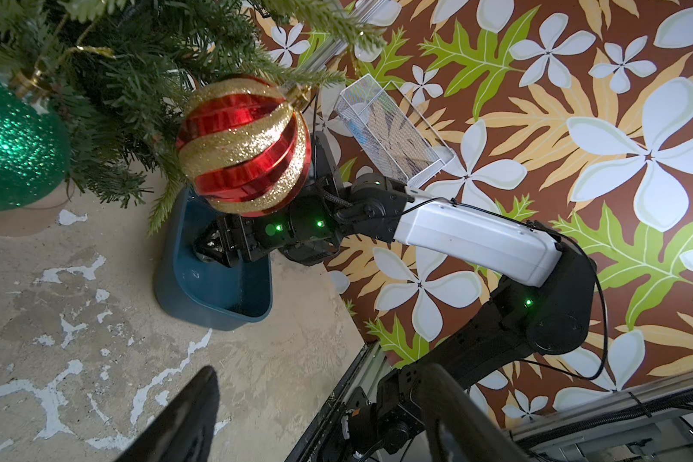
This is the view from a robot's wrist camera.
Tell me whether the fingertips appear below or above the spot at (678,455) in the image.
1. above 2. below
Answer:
1
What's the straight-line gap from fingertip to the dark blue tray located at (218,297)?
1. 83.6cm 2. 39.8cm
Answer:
2
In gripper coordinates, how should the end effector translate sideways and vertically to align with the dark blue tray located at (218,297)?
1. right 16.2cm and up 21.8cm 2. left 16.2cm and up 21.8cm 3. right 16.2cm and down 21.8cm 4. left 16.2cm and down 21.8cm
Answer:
4
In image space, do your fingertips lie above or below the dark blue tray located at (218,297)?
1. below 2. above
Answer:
1
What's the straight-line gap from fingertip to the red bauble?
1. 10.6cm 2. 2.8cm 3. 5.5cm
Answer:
1
